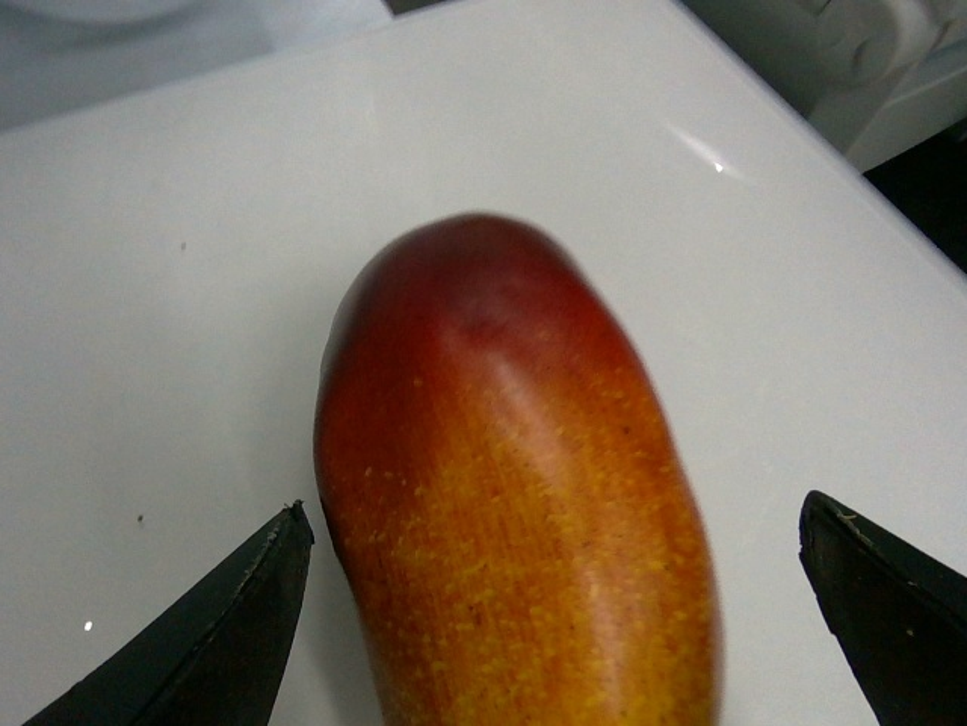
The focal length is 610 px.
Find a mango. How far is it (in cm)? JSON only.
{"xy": [515, 501], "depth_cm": 8.0}
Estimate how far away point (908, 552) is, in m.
0.081
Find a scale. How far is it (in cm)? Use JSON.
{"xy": [166, 289], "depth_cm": 16.7}
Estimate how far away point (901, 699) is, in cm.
7.9
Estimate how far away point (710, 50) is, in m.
0.227
